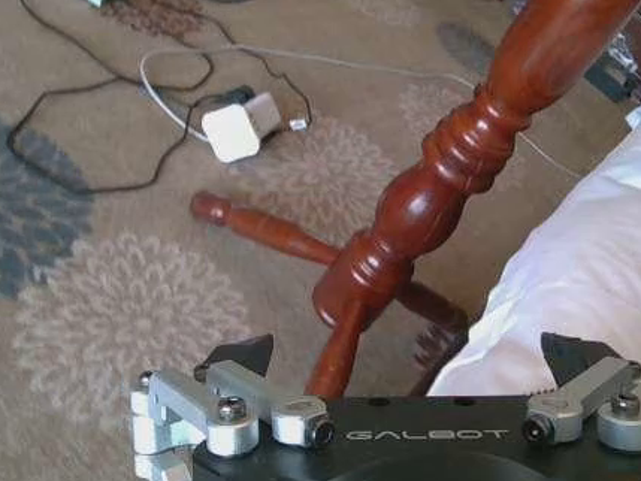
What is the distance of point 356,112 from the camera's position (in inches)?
60.33

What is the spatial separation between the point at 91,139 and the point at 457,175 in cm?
69.6

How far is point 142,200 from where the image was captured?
3.439 ft

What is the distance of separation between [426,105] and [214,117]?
2.645 ft

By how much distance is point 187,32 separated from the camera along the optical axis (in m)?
1.425

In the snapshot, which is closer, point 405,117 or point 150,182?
point 150,182

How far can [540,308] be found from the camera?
32.2cm

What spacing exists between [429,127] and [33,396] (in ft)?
4.012

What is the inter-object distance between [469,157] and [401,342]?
0.514 m

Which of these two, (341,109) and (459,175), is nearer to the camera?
(459,175)

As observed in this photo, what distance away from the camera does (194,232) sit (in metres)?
1.051

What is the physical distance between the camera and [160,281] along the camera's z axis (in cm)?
96.2

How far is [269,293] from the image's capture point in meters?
1.040

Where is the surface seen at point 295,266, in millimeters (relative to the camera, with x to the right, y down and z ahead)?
(-44, 47, 1103)

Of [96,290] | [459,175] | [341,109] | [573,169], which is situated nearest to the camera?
[459,175]

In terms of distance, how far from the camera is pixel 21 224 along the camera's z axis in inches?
36.29

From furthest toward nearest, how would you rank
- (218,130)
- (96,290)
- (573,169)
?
(573,169) → (218,130) → (96,290)

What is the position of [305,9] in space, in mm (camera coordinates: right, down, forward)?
(-44, -703, 1769)

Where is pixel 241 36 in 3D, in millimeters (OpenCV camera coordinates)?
(-202, -526, 1517)

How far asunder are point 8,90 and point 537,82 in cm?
91.1

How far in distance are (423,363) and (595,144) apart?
151.8 cm

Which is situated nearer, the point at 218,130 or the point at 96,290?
the point at 96,290

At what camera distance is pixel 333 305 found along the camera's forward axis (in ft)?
3.037
